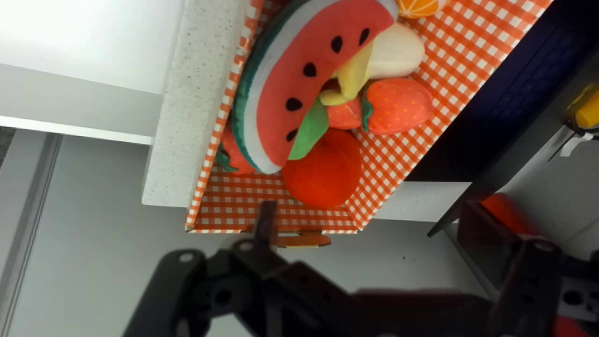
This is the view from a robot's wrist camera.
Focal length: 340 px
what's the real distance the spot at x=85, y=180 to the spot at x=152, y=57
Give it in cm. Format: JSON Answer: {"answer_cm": 19.0}
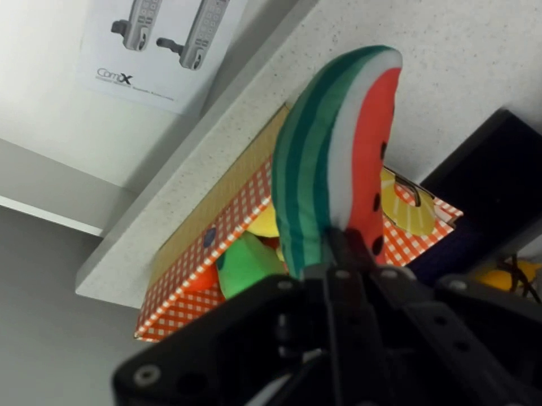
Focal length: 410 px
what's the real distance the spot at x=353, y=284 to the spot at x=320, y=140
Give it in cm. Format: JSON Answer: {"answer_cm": 6.3}
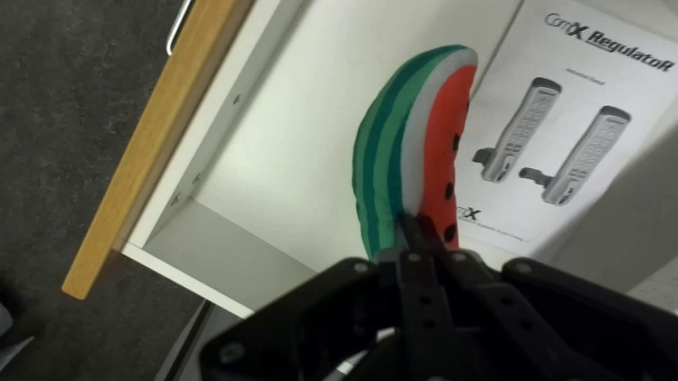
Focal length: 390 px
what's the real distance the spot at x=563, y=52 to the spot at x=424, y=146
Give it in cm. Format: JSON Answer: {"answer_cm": 21.4}
